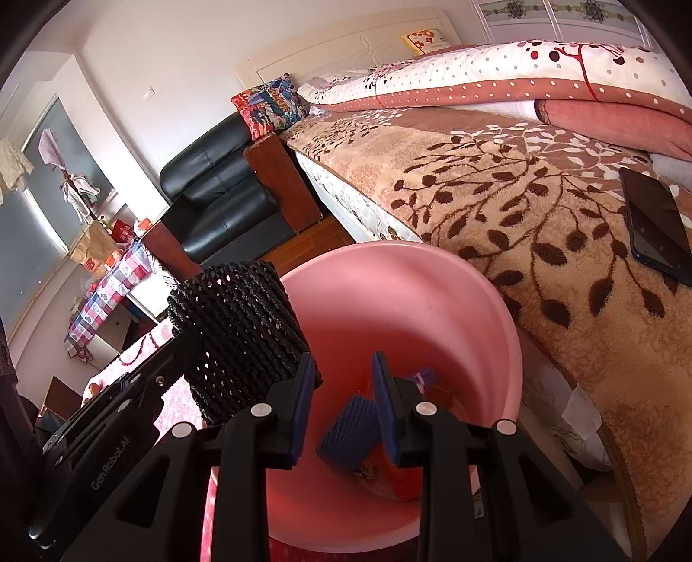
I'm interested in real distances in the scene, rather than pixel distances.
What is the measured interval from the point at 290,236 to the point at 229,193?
466 millimetres

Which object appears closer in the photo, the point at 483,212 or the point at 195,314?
the point at 195,314

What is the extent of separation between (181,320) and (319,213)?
1316 mm

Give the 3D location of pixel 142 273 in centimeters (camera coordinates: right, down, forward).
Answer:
(-117.8, -12.0, 123.1)

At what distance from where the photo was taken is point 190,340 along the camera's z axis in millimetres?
132

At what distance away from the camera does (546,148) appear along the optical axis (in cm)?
21.5

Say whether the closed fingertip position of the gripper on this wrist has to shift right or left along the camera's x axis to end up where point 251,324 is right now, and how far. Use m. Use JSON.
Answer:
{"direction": "left", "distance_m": 0.055}

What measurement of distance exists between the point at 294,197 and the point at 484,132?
1111mm

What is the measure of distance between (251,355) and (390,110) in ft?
2.447

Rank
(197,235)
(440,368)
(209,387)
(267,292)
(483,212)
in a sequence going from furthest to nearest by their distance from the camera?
(197,235)
(440,368)
(483,212)
(267,292)
(209,387)

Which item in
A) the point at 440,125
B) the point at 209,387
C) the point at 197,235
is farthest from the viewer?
the point at 197,235

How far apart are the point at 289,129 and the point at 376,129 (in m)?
1.071

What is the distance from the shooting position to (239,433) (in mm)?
65

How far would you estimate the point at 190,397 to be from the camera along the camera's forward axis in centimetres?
23.8

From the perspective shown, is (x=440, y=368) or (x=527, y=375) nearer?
(x=527, y=375)

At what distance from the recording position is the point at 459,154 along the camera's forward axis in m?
0.290

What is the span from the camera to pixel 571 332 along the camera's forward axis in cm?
12.6

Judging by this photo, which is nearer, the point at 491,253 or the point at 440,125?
the point at 491,253

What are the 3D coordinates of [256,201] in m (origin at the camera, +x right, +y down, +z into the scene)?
(-0.434, -0.457, 1.215)

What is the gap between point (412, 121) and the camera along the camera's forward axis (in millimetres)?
463

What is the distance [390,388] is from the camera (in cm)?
9.2

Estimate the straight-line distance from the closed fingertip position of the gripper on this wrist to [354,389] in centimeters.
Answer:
21.6

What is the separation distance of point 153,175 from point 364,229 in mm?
1833

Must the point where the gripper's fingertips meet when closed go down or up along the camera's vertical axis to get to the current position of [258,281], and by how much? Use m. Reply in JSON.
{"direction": "up", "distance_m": 0.044}

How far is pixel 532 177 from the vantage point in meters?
0.203

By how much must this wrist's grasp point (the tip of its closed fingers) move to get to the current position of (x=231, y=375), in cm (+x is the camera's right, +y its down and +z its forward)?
(-6.6, 1.0, 0.9)

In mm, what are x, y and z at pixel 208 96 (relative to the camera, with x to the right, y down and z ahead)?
(-936, -1358, 1275)
